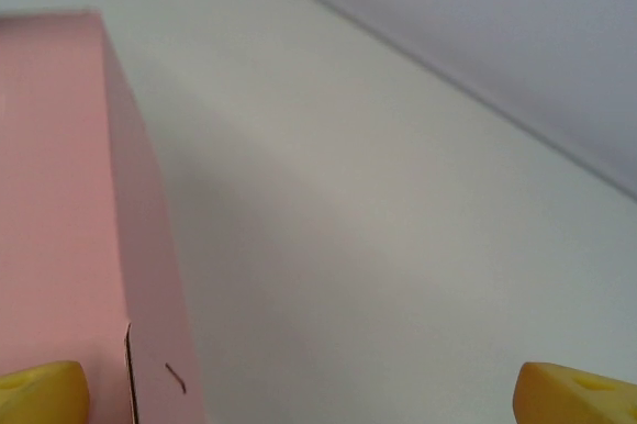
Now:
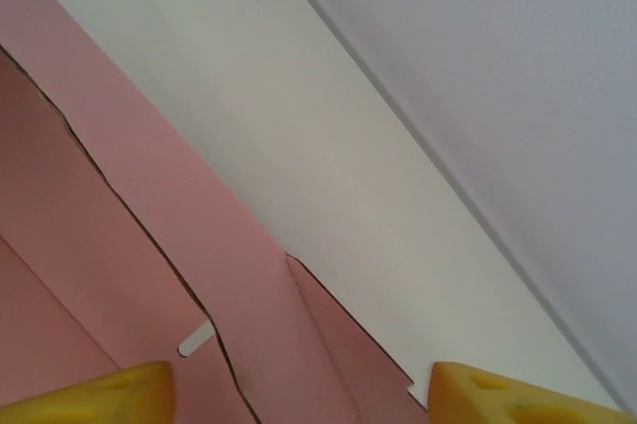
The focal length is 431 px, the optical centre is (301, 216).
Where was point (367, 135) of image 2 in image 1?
[335, 47]
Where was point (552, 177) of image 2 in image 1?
[500, 26]
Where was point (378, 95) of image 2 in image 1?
[335, 15]
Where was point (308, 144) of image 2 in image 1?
[289, 66]
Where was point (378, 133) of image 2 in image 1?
[344, 43]
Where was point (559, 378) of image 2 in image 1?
[553, 181]
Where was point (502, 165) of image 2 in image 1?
[457, 34]
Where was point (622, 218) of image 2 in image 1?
[566, 36]
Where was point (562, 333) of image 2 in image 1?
[551, 151]
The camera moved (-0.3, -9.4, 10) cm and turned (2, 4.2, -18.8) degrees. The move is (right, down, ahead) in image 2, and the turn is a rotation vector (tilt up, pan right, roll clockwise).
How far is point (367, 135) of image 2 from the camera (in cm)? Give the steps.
In image 1: (335, 47)
Lens distortion: small
With the camera's turn undone = (335, 47) rotated by (-2, -4.2, 18.8) degrees = (353, 79)
Parallax in y = 79 - 135 = -56 px
Pixels from centre = 79 - 216 = -137 px
Depth = (focal length × move down - pixels from centre × move ahead) / parallax = (431 × (-9.4) - (-137) × 10) / (-56) = (-4051.4 - (-1370)) / (-56) = -2681.4 / (-56) = 47.9 cm
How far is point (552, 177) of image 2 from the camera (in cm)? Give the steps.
In image 1: (500, 26)
Lens distortion: small
With the camera's turn undone = (500, 26) rotated by (-2, -4.2, 18.8) degrees = (507, 115)
Parallax in y = 115 - 177 = -62 px
Pixels from centre = 115 - 216 = -101 px
Depth = (focal length × move down - pixels from centre × move ahead) / parallax = (431 × (-9.4) - (-101) × 10) / (-62) = (-4051.4 - (-1010)) / (-62) = -3041.4 / (-62) = 49.1 cm
